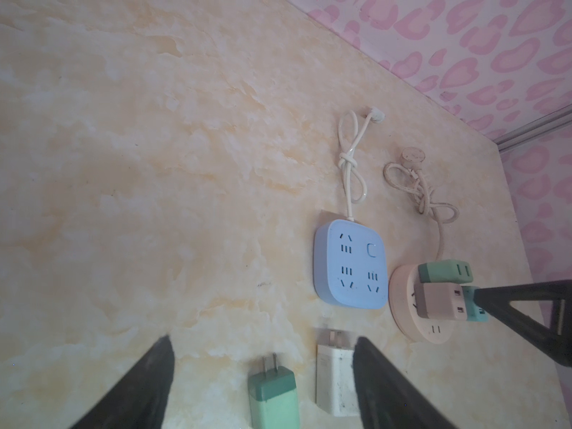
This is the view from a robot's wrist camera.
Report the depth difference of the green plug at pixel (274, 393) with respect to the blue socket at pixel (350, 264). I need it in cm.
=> Around -8.4 centimetres.
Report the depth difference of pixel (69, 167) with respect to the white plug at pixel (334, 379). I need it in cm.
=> Around -4.9 centimetres.
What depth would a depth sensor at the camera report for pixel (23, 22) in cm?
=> Around 21.2 centimetres.
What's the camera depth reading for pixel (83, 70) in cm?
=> Around 22.9 centimetres.
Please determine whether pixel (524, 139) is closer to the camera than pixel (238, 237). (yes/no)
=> No.
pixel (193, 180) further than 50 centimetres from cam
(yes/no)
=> No.
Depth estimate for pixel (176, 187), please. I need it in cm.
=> Around 24.8 centimetres.
